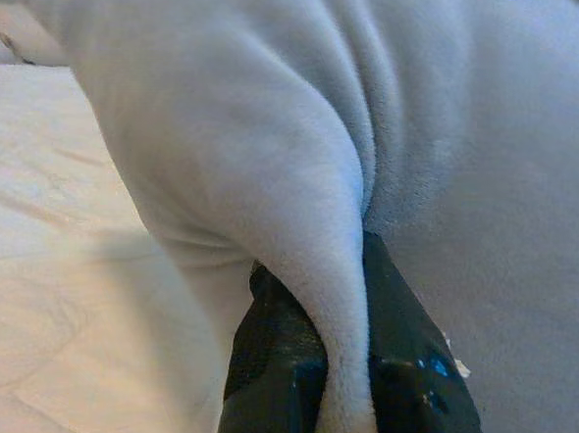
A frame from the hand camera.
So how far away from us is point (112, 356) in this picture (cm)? 30.8 centimetres
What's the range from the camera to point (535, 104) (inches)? 3.9 inches
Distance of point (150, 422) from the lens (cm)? 27.0 centimetres
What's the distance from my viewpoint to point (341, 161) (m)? 0.073 metres
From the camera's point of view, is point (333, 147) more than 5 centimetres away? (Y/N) Y
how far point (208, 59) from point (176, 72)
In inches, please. 0.3 inches
